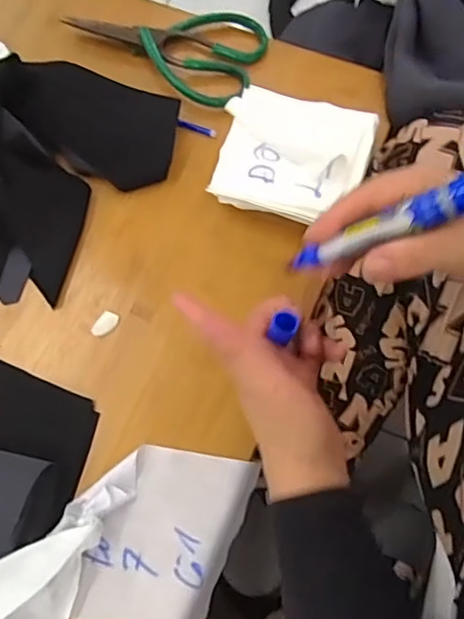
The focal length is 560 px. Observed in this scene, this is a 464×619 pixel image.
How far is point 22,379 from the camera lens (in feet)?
1.422

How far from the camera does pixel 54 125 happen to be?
46.1cm

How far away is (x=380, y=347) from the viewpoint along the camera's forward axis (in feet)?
1.449

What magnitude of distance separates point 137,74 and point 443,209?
1.085 ft

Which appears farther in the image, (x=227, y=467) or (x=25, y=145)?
(x=25, y=145)

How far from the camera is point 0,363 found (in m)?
0.438

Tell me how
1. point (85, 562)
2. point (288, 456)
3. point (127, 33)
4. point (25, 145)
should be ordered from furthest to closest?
point (127, 33) → point (25, 145) → point (85, 562) → point (288, 456)

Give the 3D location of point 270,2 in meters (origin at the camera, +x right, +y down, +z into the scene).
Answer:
(0.056, -0.446, 0.780)

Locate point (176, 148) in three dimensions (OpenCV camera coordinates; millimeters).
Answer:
(-49, -143, 481)

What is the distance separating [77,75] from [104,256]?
0.163 meters

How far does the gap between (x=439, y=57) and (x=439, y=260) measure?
29.5 centimetres

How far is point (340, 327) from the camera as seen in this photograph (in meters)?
0.446

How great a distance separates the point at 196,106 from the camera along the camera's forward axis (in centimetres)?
49.3

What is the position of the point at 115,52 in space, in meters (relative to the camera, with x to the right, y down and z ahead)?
(-0.110, -0.243, 0.510)

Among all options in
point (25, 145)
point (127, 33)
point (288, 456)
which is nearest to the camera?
point (288, 456)

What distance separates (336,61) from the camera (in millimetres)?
498

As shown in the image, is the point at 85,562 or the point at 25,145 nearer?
the point at 85,562

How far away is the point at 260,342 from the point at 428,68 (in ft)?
1.030

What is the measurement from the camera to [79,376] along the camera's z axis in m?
0.432

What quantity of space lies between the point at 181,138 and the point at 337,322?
0.686 ft

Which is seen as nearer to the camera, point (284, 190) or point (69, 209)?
point (284, 190)

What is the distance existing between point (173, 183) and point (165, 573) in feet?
0.972

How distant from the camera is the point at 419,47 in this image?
0.499 metres
